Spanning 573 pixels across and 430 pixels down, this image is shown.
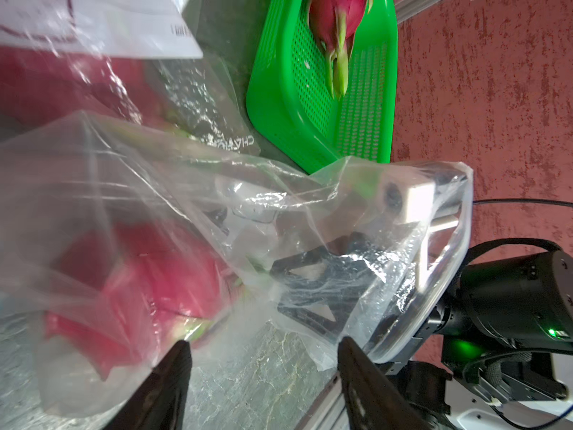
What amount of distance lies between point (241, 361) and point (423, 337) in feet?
0.638

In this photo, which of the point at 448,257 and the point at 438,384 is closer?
the point at 448,257

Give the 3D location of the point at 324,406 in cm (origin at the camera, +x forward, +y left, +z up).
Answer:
(40.7, -6.1, -29.6)

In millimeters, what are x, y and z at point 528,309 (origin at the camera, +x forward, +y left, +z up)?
(186, -169, -62)

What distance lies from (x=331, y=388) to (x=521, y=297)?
1.103 feet

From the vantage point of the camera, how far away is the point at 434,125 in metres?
0.675

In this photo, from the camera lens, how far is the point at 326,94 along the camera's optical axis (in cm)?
44.6

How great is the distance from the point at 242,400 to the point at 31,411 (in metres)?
0.195

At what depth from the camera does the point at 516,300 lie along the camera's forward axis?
0.192m

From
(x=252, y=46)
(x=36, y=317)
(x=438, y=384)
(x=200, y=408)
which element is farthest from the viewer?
(x=438, y=384)

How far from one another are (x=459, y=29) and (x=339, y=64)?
0.432 metres

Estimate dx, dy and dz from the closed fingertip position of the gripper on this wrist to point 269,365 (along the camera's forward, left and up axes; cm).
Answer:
(21.9, 1.5, -13.4)

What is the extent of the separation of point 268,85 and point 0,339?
0.276 metres

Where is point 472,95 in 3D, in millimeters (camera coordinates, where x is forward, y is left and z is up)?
(619, -442, 267)

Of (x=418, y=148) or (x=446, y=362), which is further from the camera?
(x=418, y=148)

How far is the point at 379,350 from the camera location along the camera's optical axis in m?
0.181

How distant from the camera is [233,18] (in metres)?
0.291

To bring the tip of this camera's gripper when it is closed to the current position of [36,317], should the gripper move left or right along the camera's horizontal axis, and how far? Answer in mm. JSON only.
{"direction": "left", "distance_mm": 157}

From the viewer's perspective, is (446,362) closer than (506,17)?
Yes

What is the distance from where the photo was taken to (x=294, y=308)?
172 millimetres

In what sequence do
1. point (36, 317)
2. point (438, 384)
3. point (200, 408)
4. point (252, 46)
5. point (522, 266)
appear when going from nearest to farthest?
point (36, 317) → point (522, 266) → point (200, 408) → point (252, 46) → point (438, 384)

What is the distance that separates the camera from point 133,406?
0.200ft

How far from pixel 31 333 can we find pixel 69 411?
2.37 inches

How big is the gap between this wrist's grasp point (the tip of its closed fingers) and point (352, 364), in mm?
33

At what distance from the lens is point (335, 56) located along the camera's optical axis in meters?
0.405

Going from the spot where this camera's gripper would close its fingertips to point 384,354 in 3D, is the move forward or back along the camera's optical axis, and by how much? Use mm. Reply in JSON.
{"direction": "forward", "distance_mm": 87}

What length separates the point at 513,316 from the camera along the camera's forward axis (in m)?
0.194
